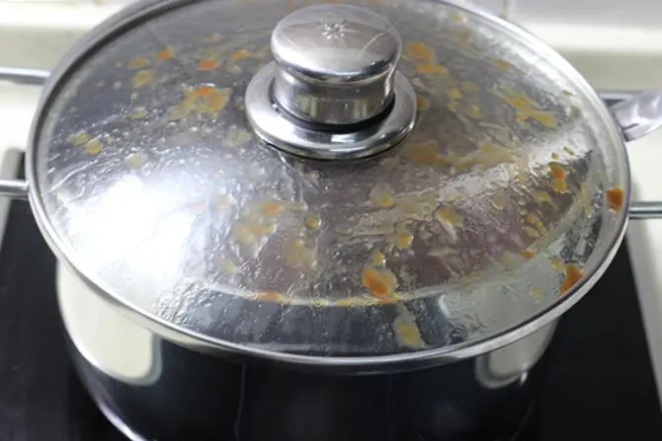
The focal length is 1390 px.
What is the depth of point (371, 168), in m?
0.57
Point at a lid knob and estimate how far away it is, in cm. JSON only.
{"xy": [335, 64], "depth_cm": 55.2}
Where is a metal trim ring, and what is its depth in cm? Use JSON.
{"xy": [327, 139], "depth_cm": 56.6}
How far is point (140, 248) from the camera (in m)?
0.55
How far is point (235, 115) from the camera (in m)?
0.59
